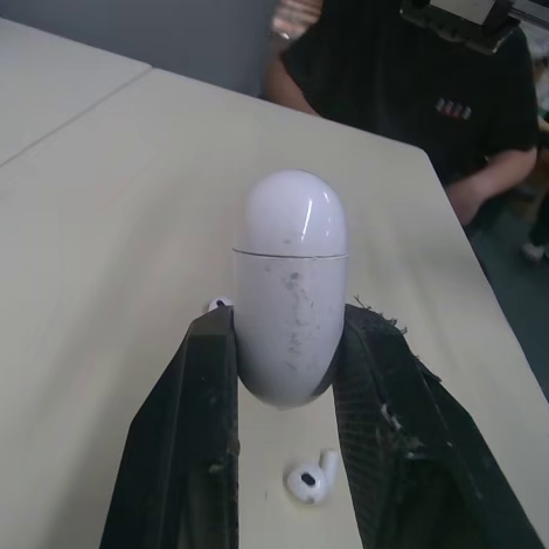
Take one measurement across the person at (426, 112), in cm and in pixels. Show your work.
Real span ≈ 54.7 cm
Opposite edges: (265, 76), (538, 137)
Span in pixels = √((538 - 265)² + (137 - 76)²) = 280 px
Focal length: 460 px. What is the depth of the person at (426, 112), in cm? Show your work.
Depth = focal length · real span / span in pixels = 460 · 54.7 / 280 = 89.9 cm
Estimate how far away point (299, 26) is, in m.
0.90
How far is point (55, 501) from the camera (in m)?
0.16
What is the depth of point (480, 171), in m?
0.92
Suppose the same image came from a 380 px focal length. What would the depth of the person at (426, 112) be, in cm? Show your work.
Depth = focal length · real span / span in pixels = 380 · 54.7 / 280 = 74.2 cm
